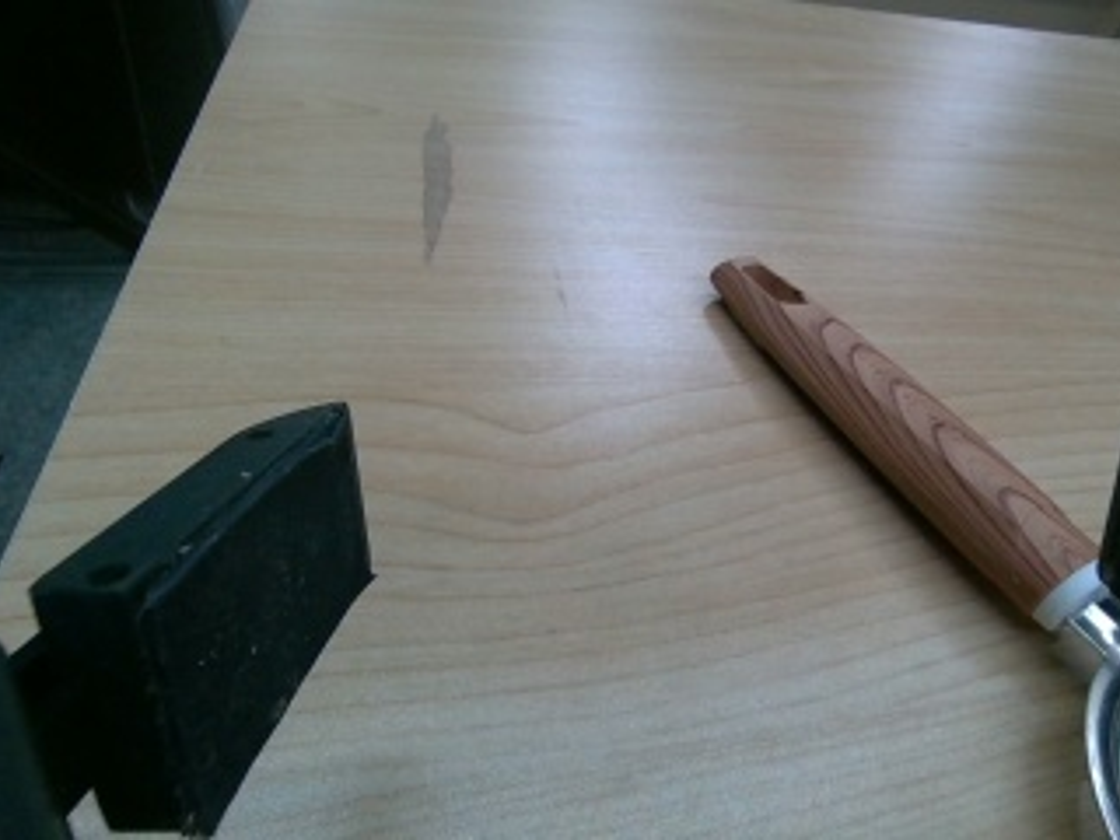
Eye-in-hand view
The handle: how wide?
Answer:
approximately 1.9 cm
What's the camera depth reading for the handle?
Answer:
approximately 16.7 cm
